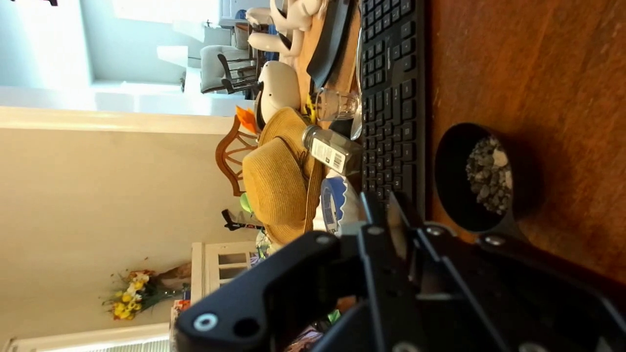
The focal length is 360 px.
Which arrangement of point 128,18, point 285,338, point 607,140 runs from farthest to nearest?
point 128,18 > point 607,140 > point 285,338

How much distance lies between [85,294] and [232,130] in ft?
5.049

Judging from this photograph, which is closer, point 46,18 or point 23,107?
point 23,107

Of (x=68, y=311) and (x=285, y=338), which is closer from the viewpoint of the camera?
(x=285, y=338)

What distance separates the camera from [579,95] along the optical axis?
0.242 m

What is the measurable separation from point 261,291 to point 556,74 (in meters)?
0.269

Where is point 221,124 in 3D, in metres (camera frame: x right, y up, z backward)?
(-0.507, 0.281, -1.924)

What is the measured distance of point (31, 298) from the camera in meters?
2.175

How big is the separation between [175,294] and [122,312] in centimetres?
30.8

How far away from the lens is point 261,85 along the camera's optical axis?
2.912 ft

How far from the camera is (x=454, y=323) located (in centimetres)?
8.7

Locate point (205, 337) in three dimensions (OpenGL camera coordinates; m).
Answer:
(-0.025, -0.036, -0.080)

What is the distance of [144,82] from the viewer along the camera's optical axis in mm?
4591

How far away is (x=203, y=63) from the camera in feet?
12.083

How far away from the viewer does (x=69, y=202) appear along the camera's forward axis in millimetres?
1911

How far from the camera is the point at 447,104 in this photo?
37.0cm

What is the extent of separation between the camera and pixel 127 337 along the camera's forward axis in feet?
6.906

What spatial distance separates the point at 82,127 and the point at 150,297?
114.6 cm

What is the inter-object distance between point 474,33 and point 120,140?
186.0 cm

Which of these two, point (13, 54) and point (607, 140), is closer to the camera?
point (607, 140)

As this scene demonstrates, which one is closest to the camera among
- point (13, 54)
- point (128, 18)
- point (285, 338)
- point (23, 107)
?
point (285, 338)

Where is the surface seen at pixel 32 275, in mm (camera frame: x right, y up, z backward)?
(-1649, -575, -2086)

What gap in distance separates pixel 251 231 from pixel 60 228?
3.471 ft
